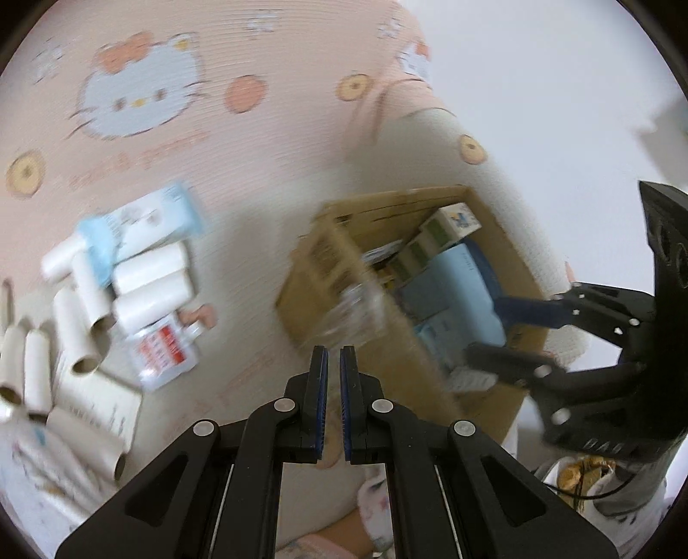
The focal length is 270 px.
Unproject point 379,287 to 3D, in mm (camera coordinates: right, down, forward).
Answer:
(26, 2, 174)

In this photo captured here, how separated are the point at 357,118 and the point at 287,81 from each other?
6.41 inches

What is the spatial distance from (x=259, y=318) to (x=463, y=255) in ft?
0.923

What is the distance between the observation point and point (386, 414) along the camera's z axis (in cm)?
7.5

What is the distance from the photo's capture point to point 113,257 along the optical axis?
0.225m

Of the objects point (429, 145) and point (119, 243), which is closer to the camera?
point (119, 243)

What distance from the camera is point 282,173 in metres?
0.440

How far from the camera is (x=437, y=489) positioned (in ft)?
0.142

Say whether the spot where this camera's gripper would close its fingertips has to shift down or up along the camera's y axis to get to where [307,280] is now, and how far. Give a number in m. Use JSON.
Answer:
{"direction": "up", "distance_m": 0.039}

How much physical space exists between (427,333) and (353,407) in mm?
299

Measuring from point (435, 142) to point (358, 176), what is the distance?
0.589 feet

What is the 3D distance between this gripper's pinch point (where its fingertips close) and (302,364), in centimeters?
21.3

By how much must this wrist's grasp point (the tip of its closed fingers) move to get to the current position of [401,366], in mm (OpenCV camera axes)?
(44, 22, 48)

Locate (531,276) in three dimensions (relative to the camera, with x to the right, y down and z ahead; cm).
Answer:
(29.3, -1.4, 32.7)

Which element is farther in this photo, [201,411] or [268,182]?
[268,182]

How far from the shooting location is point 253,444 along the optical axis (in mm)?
59

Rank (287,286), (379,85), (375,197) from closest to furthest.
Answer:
(375,197) < (287,286) < (379,85)

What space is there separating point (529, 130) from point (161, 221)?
617mm

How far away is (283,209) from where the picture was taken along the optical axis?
42.6 centimetres

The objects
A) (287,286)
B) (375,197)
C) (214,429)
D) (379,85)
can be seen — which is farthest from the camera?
(379,85)

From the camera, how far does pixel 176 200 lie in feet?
0.967

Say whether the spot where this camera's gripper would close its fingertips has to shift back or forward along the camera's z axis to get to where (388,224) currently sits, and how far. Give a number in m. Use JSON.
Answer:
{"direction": "forward", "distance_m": 0.158}

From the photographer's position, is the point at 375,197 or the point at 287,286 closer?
the point at 375,197

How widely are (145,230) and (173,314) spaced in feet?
0.364

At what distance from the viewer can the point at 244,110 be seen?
0.332 m

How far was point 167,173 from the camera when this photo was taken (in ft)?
1.005

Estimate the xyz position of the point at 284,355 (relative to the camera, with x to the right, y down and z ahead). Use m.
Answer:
(-0.070, 0.089, 0.323)
